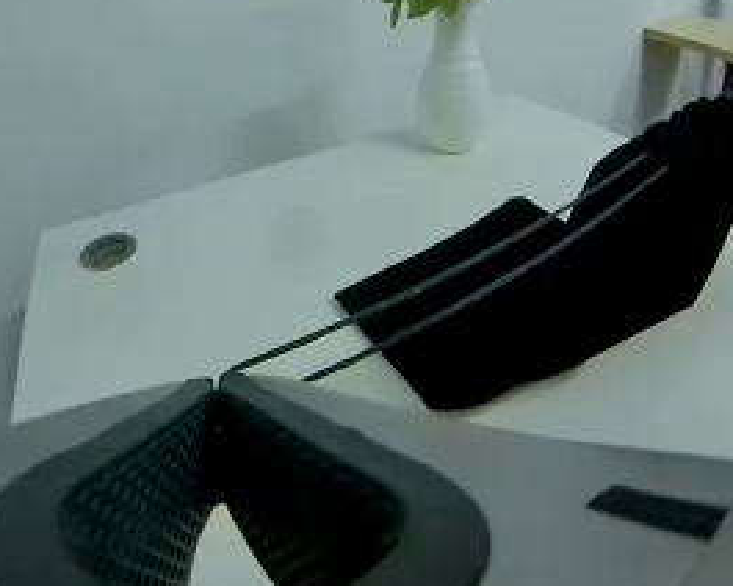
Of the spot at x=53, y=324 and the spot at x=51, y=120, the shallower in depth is the spot at x=53, y=324.
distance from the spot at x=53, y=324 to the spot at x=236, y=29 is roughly 52cm
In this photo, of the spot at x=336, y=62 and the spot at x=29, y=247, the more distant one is the spot at x=336, y=62.
